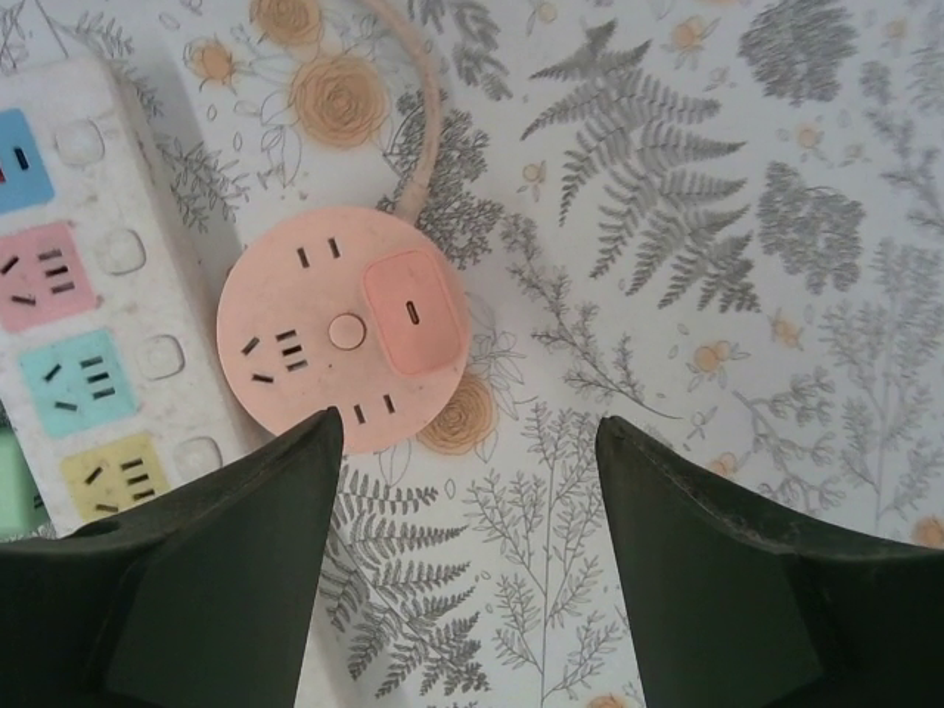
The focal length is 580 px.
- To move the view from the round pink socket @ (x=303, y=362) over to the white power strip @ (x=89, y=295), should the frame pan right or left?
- left
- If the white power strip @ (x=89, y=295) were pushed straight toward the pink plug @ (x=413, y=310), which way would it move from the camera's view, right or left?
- right
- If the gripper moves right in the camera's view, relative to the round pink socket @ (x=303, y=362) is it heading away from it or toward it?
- away from it
